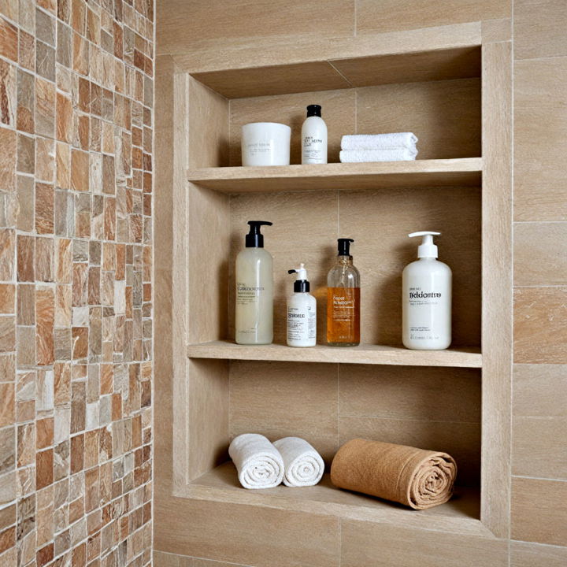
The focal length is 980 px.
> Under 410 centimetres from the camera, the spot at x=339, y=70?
Yes.
